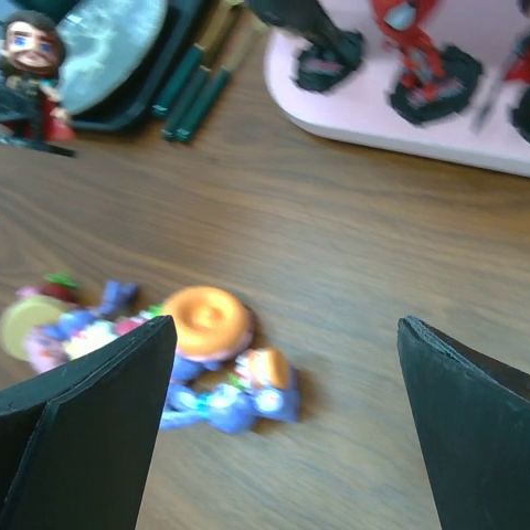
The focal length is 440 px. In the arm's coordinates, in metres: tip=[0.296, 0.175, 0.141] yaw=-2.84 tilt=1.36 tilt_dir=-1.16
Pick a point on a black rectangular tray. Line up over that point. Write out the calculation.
Black rectangular tray: pixel (126, 107)
Going straight down, the gripper lands at: (382, 388)
Offset right in the picture ≈ -0.246 m
Offset up in the picture ≈ 0.314 m
Picture right, in the arm's axes = (cos(yaw), sin(yaw)) = (cos(-2.84), sin(-2.84)) = (-0.955, -0.297)
Picture up, in the arm's axes = (-sin(yaw), cos(yaw)) = (0.297, -0.955)
Move = offset right × picture right + offset up × picture up = -0.246 × (-0.955, -0.297) + 0.314 × (0.297, -0.955) = (0.328, -0.227) m
Goal = tip + move = (0.296, 0.175) + (0.328, -0.227) = (0.624, -0.052) m
Length of the move = √(0.328² + (-0.227)²) = 0.399 m
Lined up already (within 0.02 m)? 0.399 ≥ 0.02, so no
